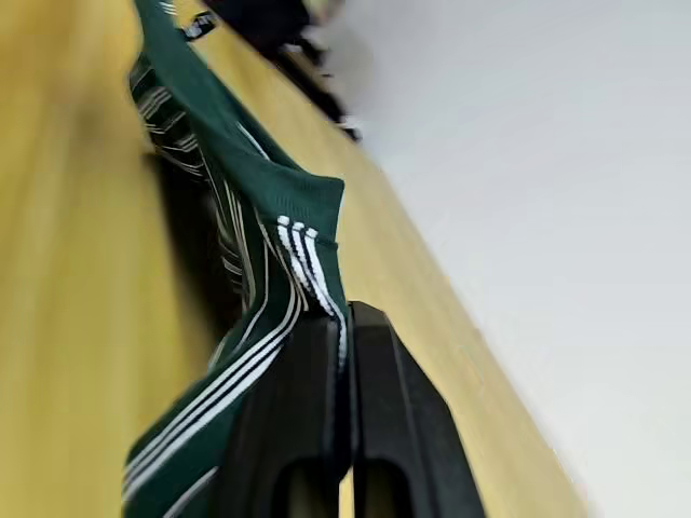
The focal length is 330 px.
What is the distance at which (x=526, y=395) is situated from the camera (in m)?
0.59

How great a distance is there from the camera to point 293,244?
0.311ft

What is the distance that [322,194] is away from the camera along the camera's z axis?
0.12m

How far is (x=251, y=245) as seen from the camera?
120 millimetres

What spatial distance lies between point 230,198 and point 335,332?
0.08 metres

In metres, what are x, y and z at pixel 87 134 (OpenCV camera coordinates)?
(-0.186, -0.104, 0.236)

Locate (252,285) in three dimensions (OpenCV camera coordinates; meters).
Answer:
(-0.037, 0.003, 0.130)

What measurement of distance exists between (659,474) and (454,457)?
0.65m

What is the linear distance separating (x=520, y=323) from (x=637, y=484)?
28.2cm

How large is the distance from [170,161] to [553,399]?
2.141 ft

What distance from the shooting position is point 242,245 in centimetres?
13.2

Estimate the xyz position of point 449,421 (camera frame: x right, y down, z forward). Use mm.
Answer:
(19, 26, 60)

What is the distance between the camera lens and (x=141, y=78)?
0.20 m

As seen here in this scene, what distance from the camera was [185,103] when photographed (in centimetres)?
15.1

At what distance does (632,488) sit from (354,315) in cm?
65.8

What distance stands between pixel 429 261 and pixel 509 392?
29.6 centimetres

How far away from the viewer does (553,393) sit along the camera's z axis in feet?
1.85

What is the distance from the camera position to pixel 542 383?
22.71 inches
